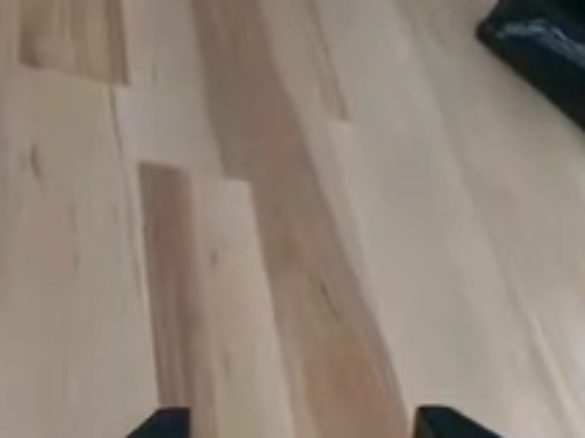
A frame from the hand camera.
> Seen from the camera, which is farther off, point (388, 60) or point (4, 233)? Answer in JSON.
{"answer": "point (388, 60)"}
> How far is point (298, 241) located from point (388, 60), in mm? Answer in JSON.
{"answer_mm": 143}
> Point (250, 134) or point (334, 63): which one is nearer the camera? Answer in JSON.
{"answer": "point (250, 134)"}
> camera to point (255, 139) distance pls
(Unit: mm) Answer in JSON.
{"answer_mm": 364}
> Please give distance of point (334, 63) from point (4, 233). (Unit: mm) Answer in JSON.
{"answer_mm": 194}
